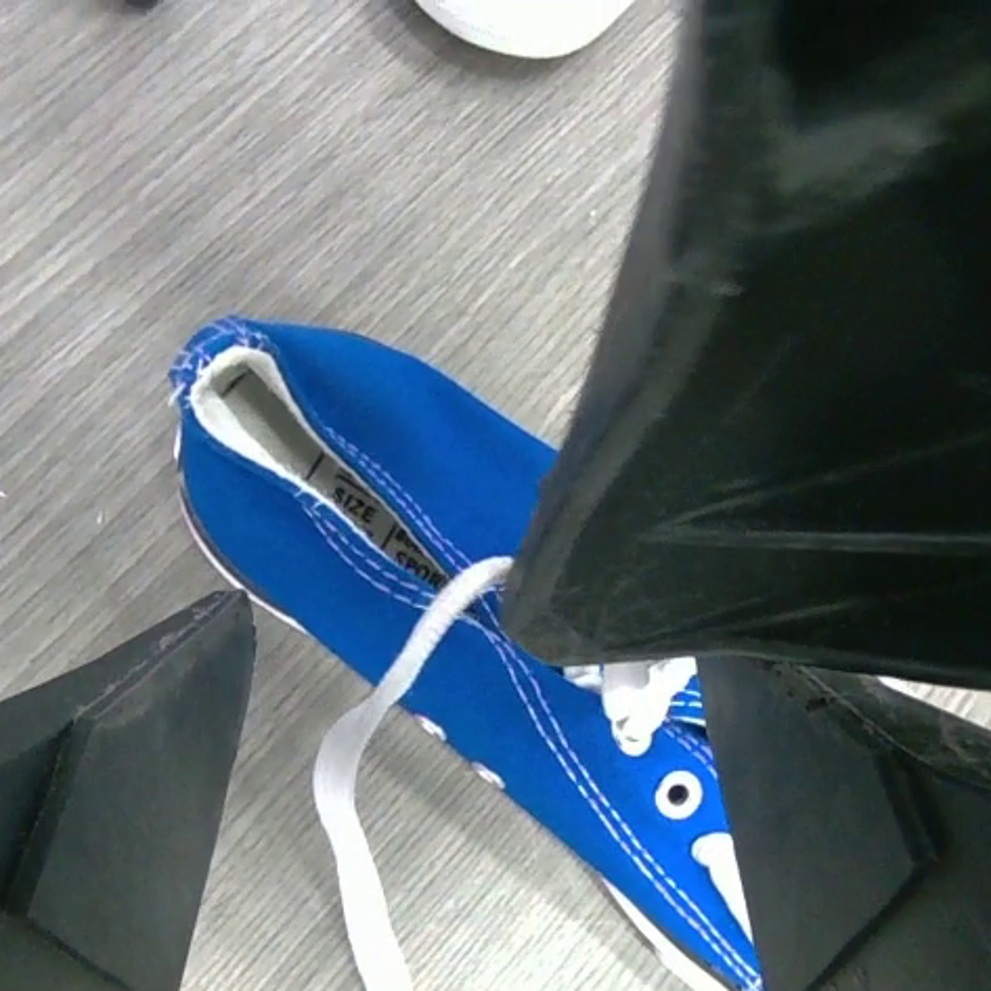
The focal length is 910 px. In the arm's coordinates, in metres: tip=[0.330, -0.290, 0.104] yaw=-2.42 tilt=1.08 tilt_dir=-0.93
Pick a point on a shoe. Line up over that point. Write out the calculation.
Shoe: pixel (361, 476)
Spot straight below the gripper: (468, 617)
Error right in the picture ~ -0.018 m
Error up in the picture ~ 0.031 m
Picture right, in the arm's axes = (cos(yaw), sin(yaw)) = (cos(-2.42), sin(-2.42)) = (-0.751, -0.661)
Picture up, in the arm's axes = (-sin(yaw), cos(yaw)) = (0.661, -0.751)
Move = error right * picture right + error up * picture up = -0.018 * (-0.751, -0.661) + 0.031 * (0.661, -0.751) = (0.034, -0.011) m
New position = tip + move = (0.330, -0.290) + (0.034, -0.011) = (0.364, -0.301) m
Length of the move = sqrt(0.034**2 + (-0.011)**2) = 0.036 m
Already lined up (within 0.02 m)? 0.036 >= 0.02, so no
